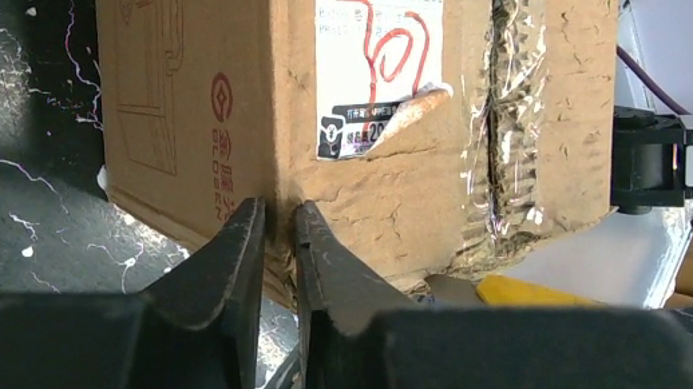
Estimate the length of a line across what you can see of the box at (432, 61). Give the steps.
True size ≈ 24.9 cm
Opposite edges: (101, 61), (614, 61)
Size in pixels = 614 - 101 = 513 px
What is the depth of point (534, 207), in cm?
20.6
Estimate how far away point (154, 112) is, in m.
0.216
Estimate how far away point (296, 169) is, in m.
0.144
